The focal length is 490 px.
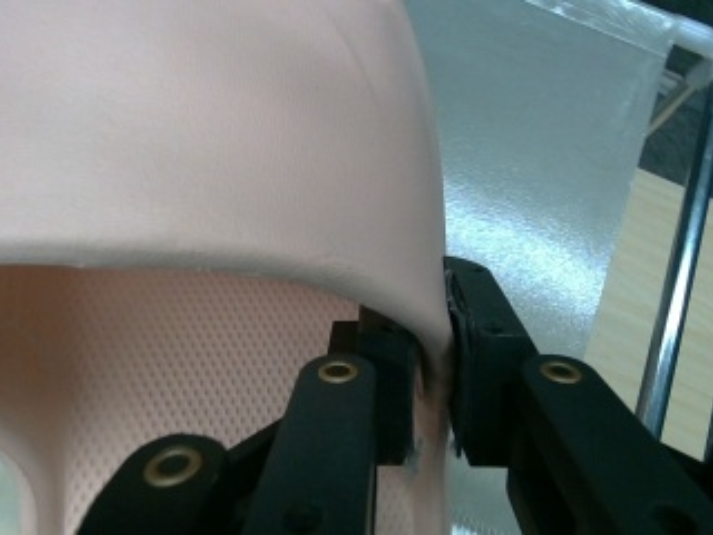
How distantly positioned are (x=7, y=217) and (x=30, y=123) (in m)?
0.013

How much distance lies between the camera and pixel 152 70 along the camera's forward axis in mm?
61

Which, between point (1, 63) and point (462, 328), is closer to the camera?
point (1, 63)

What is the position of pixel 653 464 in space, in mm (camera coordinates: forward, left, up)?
(51, -32, -21)

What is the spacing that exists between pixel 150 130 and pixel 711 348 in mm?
439

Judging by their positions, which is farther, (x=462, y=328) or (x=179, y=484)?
(x=462, y=328)

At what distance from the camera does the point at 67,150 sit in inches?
2.13

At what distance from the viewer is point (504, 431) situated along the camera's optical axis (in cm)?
7.6

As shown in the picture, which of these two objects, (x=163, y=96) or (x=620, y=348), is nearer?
(x=163, y=96)

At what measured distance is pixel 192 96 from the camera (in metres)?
0.061

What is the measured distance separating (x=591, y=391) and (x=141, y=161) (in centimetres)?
6.3

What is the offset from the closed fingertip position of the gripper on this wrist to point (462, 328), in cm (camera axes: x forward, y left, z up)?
(-3.2, -0.3, -0.4)

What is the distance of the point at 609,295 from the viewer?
36.8 centimetres

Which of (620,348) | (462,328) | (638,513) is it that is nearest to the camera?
(638,513)

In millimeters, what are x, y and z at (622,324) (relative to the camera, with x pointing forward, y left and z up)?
(362, -205, -44)

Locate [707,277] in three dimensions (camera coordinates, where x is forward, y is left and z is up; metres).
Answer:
(0.380, -0.287, -0.008)

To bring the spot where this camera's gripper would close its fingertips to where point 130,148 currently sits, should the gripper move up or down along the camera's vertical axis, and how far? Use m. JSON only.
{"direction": "up", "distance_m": 0.020}

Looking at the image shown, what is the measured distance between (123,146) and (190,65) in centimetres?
1.5

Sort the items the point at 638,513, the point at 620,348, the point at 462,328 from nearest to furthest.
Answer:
the point at 638,513, the point at 462,328, the point at 620,348

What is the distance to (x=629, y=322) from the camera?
36.3cm

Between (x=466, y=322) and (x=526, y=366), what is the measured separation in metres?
0.014

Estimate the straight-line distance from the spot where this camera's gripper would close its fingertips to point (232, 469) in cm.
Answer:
6.3

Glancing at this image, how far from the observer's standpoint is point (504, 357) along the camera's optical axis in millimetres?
74

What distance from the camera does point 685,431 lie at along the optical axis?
34.7cm

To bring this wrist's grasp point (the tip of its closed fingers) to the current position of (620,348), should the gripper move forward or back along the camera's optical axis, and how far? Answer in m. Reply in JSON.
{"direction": "forward", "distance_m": 0.245}

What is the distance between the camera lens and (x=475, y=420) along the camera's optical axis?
0.249 feet
